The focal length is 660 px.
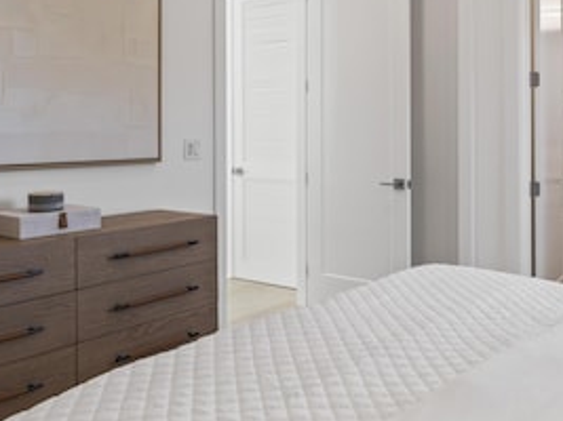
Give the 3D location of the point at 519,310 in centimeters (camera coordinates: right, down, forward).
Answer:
(64, 26, 178)

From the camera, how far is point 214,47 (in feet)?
11.6

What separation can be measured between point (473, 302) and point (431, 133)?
223cm

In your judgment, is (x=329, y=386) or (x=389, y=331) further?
(x=389, y=331)

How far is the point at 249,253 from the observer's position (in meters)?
5.26

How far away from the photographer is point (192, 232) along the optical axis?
301 cm

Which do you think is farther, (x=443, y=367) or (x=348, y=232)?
(x=348, y=232)

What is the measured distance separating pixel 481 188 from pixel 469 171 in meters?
0.11

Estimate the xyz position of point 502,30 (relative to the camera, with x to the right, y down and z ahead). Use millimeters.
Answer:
(1178, -954, 3345)

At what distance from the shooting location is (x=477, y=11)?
11.2 ft

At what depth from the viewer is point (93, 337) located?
2671 mm

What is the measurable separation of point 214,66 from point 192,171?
58 cm

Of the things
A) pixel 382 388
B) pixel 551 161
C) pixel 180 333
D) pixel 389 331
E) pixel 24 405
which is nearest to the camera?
pixel 382 388

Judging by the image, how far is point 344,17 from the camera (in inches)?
154

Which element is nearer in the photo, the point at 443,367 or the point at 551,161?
the point at 443,367

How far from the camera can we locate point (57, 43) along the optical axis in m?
2.84

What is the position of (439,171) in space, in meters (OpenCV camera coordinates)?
(0.95, -0.24, 3.92)

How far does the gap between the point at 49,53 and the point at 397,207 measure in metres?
2.02

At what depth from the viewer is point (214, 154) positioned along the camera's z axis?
3.60 meters

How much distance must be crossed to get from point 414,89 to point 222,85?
1207 millimetres

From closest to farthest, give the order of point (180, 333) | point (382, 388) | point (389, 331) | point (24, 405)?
1. point (382, 388)
2. point (389, 331)
3. point (24, 405)
4. point (180, 333)

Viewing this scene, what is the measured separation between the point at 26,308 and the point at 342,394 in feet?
5.11

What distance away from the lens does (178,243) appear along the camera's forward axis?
9.70ft
